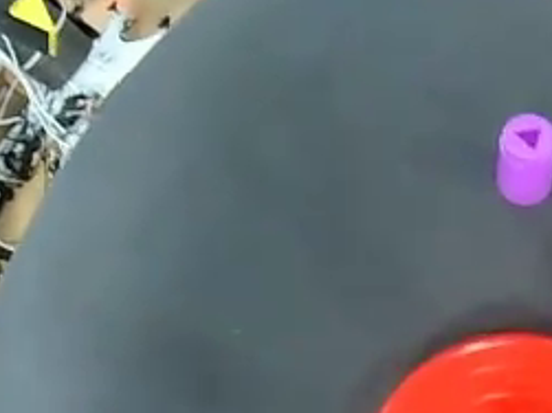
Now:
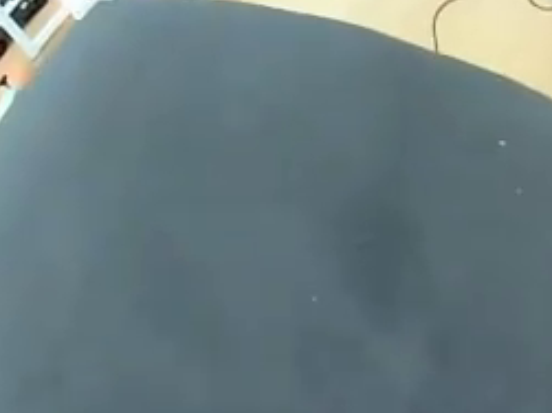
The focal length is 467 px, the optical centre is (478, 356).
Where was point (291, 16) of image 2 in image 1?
out of view
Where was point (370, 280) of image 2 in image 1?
[499, 77]
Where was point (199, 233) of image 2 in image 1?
[398, 50]
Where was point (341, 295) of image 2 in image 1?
[483, 81]
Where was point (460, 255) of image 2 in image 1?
[548, 73]
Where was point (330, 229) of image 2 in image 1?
[479, 55]
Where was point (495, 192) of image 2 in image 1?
out of view
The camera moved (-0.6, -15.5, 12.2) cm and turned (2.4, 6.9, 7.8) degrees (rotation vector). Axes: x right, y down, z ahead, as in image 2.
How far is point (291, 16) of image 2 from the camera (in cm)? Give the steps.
Match in image 1: out of view, so can't triangulate
Estimated depth ~ 19.1 cm
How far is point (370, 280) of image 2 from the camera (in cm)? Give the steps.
Match in image 1: (499, 77)
Lens distortion: too large to triangulate
Estimated depth ~ 17.1 cm
